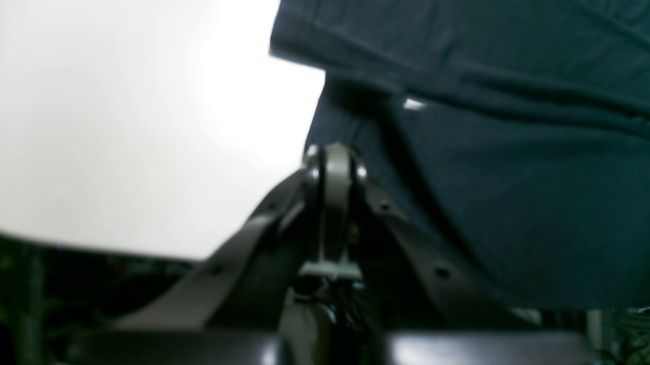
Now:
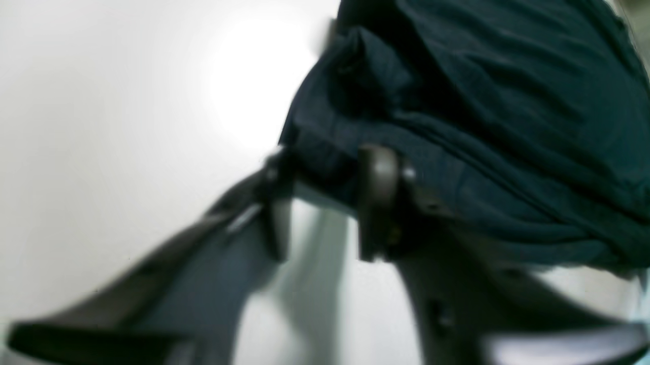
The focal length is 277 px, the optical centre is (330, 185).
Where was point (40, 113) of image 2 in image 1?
[124, 44]
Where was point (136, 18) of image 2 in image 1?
out of view
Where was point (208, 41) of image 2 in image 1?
out of view
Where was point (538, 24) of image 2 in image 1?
out of view
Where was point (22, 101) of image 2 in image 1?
[114, 39]
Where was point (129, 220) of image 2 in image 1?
[183, 97]
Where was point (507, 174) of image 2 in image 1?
[489, 32]
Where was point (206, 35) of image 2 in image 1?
out of view
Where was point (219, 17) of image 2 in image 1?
out of view
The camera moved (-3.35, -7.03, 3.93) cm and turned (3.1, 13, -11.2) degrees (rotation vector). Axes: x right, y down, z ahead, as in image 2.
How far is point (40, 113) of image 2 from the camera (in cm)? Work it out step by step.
Same point in image 1: (124, 44)
Lens distortion: too large to triangulate
Estimated depth ≈ 8.7 cm
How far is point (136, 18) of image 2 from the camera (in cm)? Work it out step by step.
Same point in image 1: out of view, so can't triangulate
Estimated depth ≈ 10.6 cm
